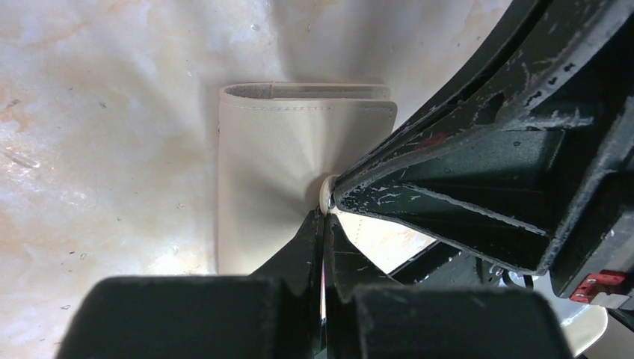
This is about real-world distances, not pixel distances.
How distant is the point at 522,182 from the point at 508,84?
0.040 m

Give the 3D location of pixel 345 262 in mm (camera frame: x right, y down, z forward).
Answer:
(6, 22, 88)

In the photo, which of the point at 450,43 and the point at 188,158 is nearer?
the point at 188,158

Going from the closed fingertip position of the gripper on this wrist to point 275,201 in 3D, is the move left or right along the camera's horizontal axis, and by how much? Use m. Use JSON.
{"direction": "left", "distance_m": 0.020}

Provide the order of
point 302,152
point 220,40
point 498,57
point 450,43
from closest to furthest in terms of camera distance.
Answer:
point 498,57
point 220,40
point 302,152
point 450,43

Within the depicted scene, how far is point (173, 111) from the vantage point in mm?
114

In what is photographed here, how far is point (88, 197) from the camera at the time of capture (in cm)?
11.6

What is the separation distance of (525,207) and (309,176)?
79mm

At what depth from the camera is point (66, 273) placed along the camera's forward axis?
12.8cm

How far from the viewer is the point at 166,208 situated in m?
0.133

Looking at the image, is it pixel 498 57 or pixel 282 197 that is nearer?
pixel 498 57

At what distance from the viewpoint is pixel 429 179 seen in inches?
4.42

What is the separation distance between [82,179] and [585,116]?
14.9cm

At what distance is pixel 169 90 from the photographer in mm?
110

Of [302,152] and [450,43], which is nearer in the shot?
[302,152]

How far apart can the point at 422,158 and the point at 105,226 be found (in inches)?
4.75

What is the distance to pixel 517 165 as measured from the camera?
97 mm

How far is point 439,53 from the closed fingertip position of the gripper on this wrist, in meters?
0.097

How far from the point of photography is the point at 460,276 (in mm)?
297

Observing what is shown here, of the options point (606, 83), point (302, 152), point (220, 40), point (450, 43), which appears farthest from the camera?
point (450, 43)

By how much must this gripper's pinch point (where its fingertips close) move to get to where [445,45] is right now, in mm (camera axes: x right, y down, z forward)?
(58, -83, 3)

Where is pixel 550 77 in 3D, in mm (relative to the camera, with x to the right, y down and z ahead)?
(45, -20, 62)

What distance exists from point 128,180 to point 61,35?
0.051 m

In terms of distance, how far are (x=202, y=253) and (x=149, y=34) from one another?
0.097m

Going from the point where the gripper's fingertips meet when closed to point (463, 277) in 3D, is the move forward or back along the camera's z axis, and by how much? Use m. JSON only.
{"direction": "forward", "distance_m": 0.151}

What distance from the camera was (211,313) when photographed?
31 mm

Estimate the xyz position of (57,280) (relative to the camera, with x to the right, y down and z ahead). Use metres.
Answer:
(-0.106, 0.040, 0.128)
